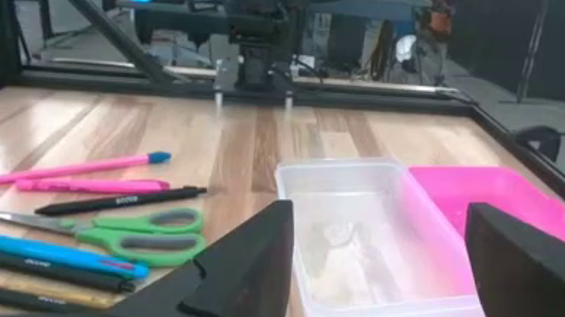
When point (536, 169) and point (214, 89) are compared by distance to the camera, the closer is point (536, 169).
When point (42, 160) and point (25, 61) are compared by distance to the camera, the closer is point (42, 160).
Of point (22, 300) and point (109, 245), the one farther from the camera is point (109, 245).
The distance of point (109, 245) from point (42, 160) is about 19.0 centimetres.
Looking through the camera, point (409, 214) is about 43.8 centimetres away.
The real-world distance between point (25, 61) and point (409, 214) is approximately 62.7 centimetres.
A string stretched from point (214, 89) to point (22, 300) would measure 45.5 centimetres.
